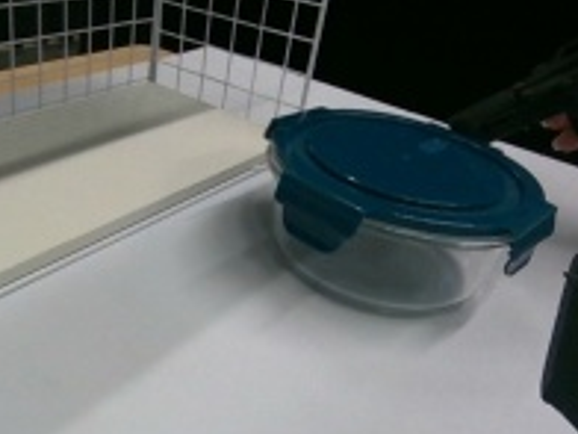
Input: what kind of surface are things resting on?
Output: things are resting on a smooth white tabletop.
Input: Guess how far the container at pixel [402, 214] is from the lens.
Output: 320 mm.
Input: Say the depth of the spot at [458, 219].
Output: 325 mm.
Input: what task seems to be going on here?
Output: handling a lidded glass container
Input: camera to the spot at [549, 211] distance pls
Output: 356 mm.
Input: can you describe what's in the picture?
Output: a round clear container with a blue clip-on lid sits on a white surface beside a wire grid and a pale flat board, with dark gripper-like parts and a bit of a hand at the right edge.
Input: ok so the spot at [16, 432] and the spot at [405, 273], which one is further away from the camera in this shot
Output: The spot at [405, 273].
